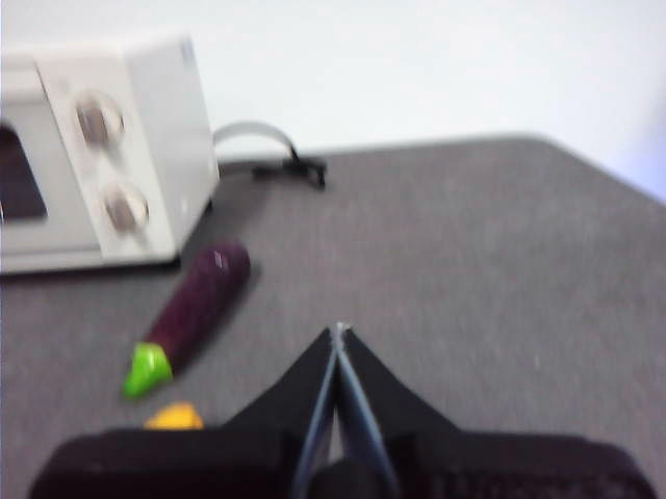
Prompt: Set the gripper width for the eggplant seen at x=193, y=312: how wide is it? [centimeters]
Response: 3.8

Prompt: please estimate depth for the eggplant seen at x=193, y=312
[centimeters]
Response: 33.9

